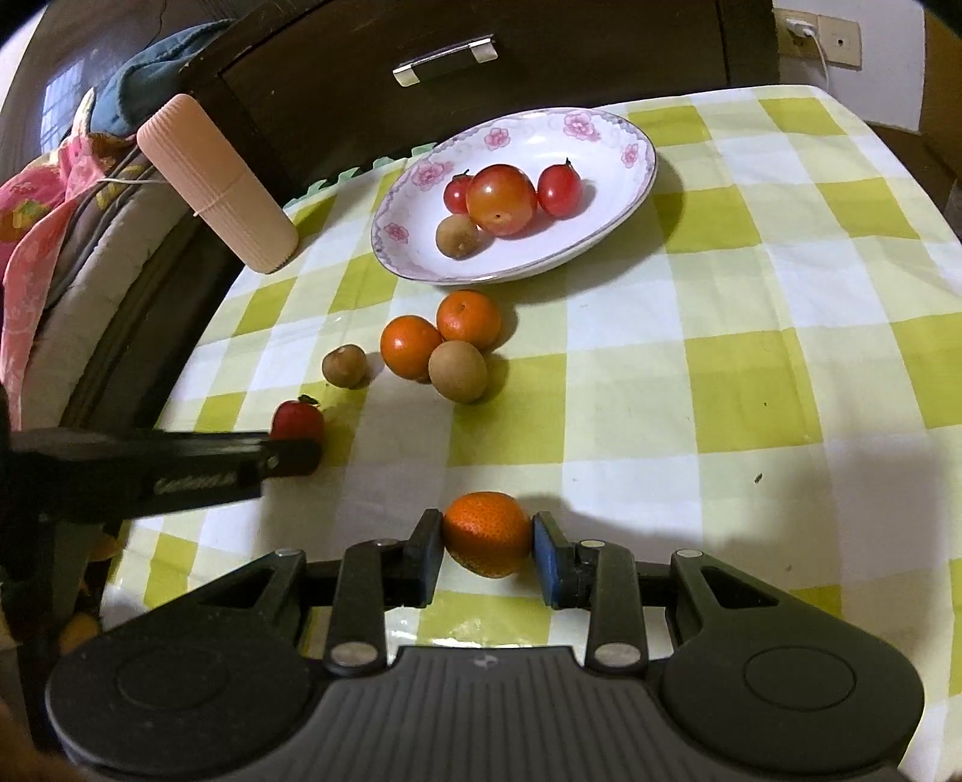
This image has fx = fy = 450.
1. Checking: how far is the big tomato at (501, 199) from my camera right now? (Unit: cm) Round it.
roughly 22 cm
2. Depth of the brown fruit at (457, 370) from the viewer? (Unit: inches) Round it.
roughly 8 in
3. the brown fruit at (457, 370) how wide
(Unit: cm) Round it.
roughly 3 cm
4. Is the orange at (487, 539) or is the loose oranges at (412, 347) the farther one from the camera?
the loose oranges
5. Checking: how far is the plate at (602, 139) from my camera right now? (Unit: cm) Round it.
roughly 25 cm
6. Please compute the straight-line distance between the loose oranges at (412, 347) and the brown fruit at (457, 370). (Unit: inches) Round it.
roughly 1 in
